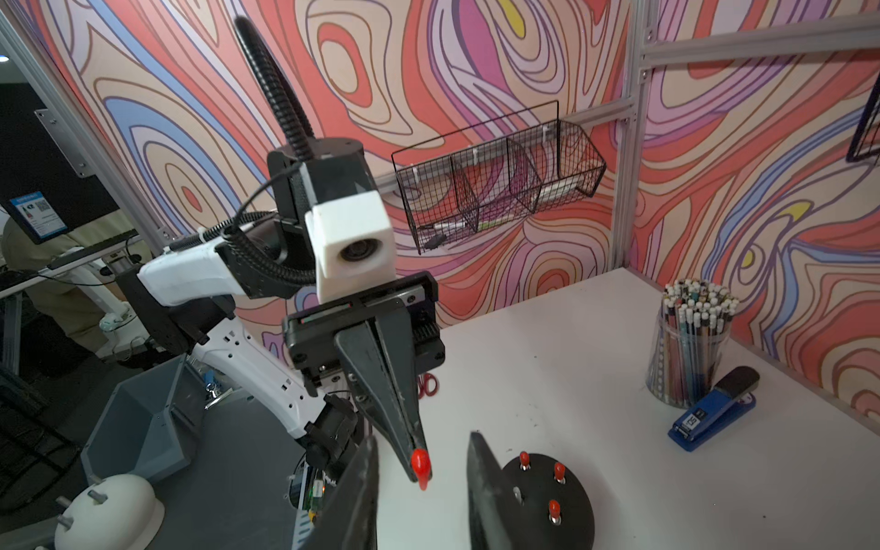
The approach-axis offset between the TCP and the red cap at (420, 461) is 1.1 inches.
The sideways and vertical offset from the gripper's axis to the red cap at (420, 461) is 0.1 inches to the left and 1.9 inches down.
